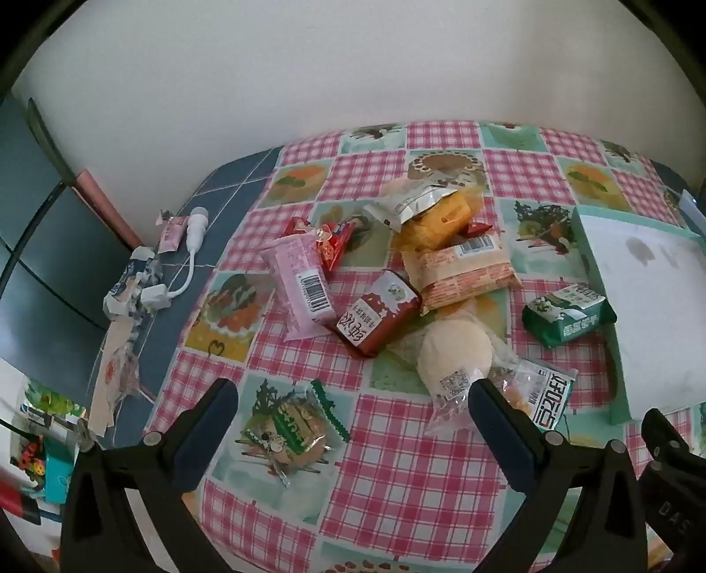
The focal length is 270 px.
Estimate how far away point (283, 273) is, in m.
0.244
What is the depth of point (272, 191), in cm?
43.7
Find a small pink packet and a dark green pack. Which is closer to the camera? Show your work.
Small pink packet: at (292, 257), depth ≈ 24.6 cm
Dark green pack: at (560, 317), depth ≈ 15.7 cm
Compare the depths: 15.7 < 24.6
Answer: dark green pack
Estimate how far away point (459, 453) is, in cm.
16.7
